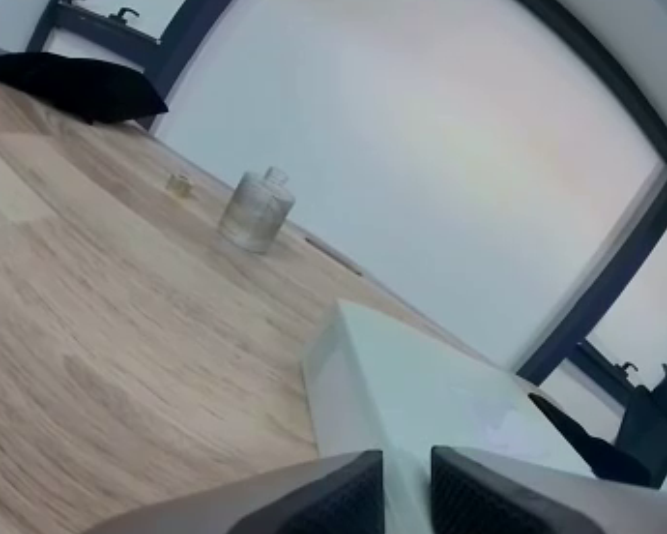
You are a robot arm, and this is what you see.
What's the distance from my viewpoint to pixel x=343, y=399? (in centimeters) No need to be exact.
15cm
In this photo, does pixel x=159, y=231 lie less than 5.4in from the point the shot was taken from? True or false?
False
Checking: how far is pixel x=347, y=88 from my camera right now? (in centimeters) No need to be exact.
83cm
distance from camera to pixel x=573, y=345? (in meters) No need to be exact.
0.77m
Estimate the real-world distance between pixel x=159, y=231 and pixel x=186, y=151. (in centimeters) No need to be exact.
85cm
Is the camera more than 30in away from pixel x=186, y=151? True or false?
True
